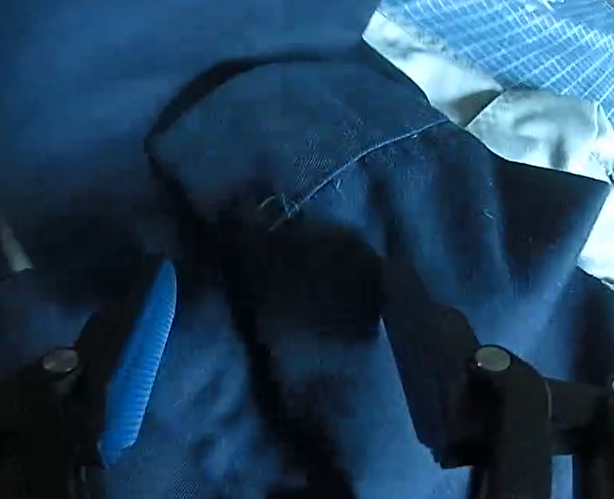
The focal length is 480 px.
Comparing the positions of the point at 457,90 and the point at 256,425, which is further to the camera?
the point at 457,90

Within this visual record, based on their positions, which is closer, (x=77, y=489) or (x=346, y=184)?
(x=77, y=489)

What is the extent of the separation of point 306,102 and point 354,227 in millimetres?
49

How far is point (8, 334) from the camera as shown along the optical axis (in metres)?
0.114

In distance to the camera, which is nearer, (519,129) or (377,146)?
(377,146)

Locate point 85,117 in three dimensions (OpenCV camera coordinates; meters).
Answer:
(-0.073, -0.042, 0.142)

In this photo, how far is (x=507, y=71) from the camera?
0.280 metres

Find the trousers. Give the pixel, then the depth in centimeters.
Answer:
[321,188], 13.6 centimeters

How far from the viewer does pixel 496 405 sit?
72 millimetres

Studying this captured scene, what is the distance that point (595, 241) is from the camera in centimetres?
21.3

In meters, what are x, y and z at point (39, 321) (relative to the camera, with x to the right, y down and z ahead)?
(-0.074, 0.023, 0.119)

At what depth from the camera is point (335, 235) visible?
0.134 m

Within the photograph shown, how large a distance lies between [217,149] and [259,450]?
90 millimetres

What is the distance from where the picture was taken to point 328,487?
11.8cm

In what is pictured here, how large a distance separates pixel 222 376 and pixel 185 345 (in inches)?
0.52

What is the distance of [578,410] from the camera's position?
0.072 metres

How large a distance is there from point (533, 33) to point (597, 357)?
280mm

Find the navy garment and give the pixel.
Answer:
(123,30)

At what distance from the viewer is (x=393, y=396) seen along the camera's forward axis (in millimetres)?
121
